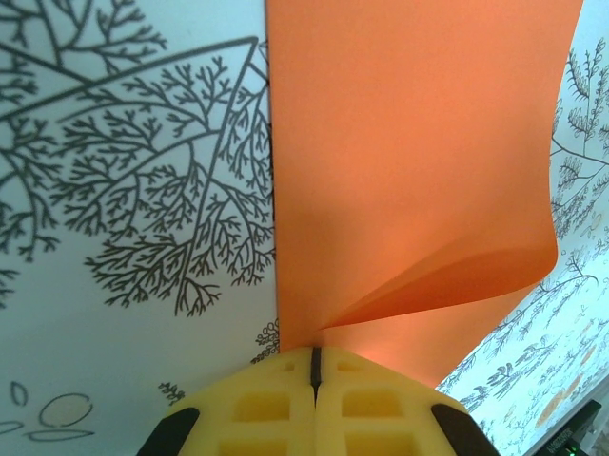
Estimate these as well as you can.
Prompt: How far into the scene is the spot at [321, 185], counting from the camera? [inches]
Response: About 2.9 inches

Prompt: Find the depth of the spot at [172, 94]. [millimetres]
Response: About 52 millimetres

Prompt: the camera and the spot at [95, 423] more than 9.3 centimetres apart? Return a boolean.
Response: False

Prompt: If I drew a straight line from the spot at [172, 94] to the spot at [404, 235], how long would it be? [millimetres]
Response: About 65 millimetres

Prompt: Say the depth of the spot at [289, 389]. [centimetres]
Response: About 6.9 centimetres

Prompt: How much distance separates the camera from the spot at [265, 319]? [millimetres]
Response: About 80 millimetres

